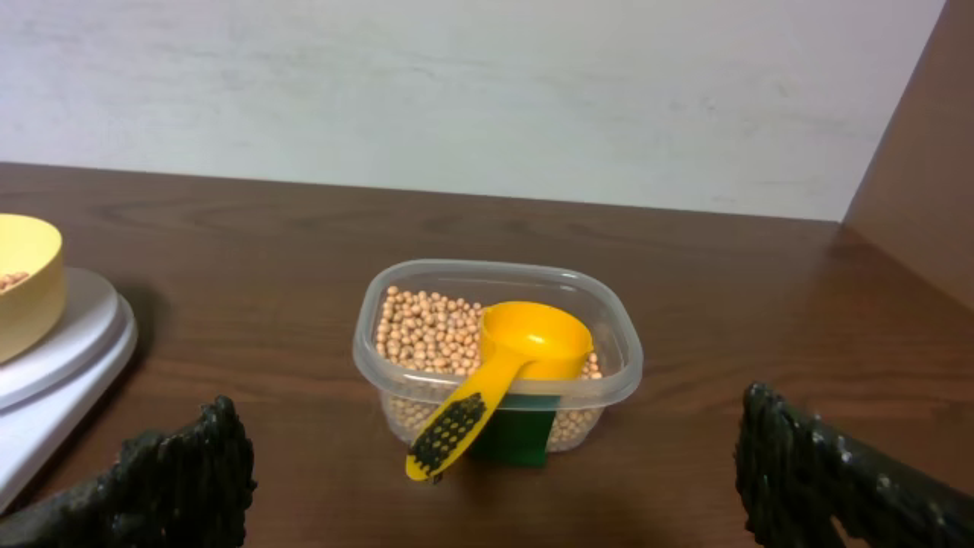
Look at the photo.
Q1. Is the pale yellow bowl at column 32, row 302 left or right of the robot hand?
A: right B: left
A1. B

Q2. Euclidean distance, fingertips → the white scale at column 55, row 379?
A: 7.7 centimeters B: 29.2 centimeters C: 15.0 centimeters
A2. B

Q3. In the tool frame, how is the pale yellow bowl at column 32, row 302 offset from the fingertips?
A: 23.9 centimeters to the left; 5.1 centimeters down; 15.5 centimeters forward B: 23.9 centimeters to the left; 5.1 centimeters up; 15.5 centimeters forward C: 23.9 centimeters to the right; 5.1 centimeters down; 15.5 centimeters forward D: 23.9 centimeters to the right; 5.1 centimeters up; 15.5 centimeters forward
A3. A

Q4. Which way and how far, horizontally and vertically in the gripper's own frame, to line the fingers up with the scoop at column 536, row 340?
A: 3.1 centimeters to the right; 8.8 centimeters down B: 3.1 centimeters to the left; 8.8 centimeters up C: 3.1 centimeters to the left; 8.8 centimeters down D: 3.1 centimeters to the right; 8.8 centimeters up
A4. A

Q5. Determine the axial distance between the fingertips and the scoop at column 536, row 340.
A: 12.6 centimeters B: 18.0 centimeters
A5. B

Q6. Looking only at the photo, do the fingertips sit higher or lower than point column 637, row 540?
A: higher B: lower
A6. A

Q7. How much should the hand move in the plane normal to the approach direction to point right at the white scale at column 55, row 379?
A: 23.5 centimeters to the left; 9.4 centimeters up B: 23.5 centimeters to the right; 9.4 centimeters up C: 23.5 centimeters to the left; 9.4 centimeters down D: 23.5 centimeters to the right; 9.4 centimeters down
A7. C

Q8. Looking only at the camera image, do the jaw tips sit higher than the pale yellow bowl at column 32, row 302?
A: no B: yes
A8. A

